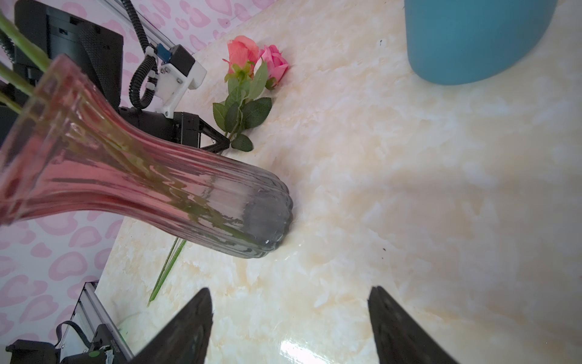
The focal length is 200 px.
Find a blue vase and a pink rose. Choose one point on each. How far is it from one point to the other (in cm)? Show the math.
Blue vase: pixel (467, 38), depth ~ 15.2 cm
Pink rose: pixel (243, 48), depth ~ 36.9 cm
Gap in the image plane ~ 25.1 cm
Depth gap = 36.9 - 15.2 = 21.7 cm
Total distance = sqrt(gap in the image plane**2 + depth gap**2) = sqrt(25.1**2 + 21.7**2) = 33.2 cm
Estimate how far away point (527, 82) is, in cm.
16.5
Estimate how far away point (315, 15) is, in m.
0.357
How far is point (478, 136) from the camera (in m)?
0.173
